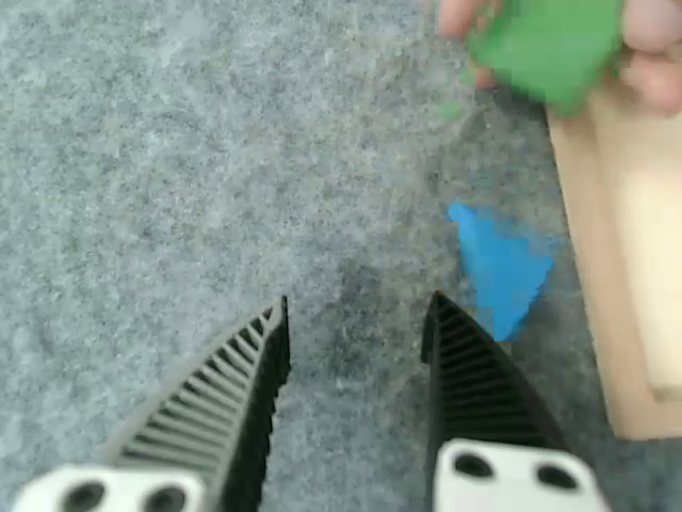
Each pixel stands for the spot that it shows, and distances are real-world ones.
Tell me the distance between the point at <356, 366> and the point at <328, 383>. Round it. about 1 cm
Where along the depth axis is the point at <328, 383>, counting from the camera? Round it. about 14 cm
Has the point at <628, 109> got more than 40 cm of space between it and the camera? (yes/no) no
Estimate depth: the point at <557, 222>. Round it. about 14 cm
